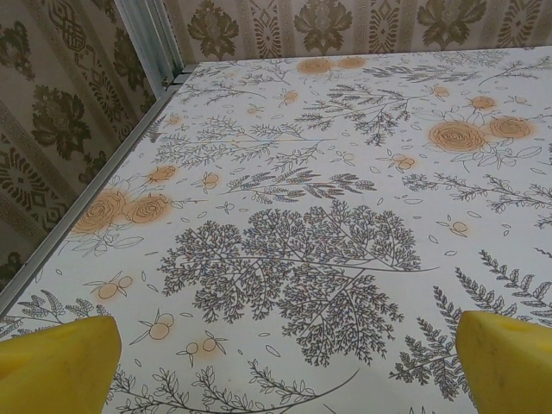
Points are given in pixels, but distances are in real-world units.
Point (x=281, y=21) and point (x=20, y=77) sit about 283 mm from each other.
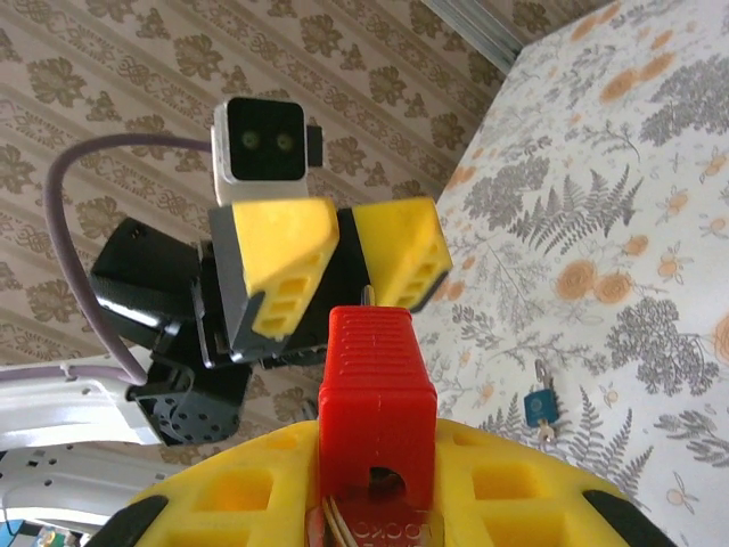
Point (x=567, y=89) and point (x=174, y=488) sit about 628 mm from each other.
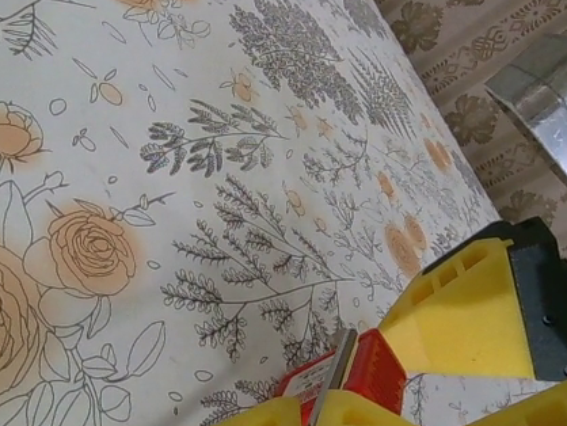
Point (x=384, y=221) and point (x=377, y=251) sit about 35 mm from each other.
